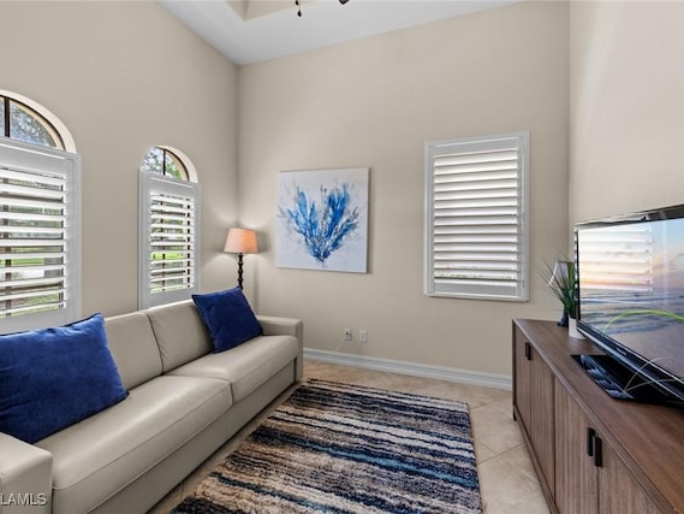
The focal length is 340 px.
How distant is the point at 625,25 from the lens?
180 centimetres

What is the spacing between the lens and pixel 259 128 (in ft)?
12.8

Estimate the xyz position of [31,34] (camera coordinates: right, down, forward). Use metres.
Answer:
(-1.89, -1.36, 2.09)

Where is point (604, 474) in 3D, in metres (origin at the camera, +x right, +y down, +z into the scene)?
(0.80, 0.66, 1.00)

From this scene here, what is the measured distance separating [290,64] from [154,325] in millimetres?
3028

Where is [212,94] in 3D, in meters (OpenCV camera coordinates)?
(-1.37, -1.71, 3.59)

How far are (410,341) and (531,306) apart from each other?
3.72ft

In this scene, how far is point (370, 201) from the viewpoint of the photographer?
3.42 metres

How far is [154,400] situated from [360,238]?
222 centimetres

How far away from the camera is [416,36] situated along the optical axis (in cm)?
324

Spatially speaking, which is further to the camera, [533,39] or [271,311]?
[271,311]

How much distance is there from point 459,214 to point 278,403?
2.27m

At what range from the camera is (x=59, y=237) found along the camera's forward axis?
228 cm

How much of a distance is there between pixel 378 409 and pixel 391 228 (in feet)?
5.48

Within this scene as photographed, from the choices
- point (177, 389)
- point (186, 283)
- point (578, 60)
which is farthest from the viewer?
point (186, 283)

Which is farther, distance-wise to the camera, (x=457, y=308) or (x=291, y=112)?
(x=291, y=112)

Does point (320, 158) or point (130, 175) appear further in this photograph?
point (320, 158)

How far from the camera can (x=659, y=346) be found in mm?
1121

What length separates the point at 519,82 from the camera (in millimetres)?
2907

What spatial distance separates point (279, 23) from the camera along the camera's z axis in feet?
10.7

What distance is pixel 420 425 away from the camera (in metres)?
2.39

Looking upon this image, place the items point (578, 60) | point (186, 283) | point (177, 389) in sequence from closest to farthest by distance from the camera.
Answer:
1. point (177, 389)
2. point (578, 60)
3. point (186, 283)

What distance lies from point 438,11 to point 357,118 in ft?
3.79
